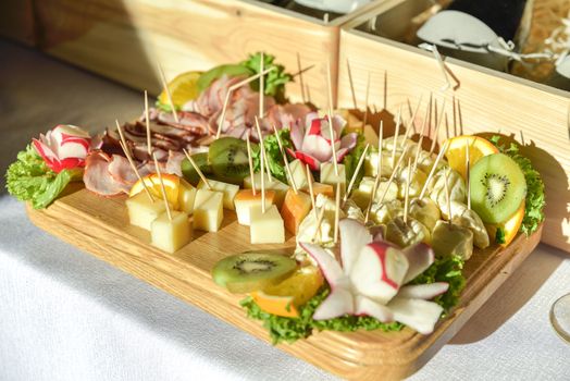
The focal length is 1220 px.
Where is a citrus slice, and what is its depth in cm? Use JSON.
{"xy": [289, 293], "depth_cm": 72.2}
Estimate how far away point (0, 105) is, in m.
1.067
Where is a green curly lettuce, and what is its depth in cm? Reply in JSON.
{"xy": [356, 322], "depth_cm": 71.7}
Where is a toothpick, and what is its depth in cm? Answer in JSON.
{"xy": [330, 115], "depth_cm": 82.9}
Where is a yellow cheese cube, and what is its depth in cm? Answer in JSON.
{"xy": [269, 186], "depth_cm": 83.4}
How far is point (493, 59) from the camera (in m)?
0.930
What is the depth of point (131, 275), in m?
0.818
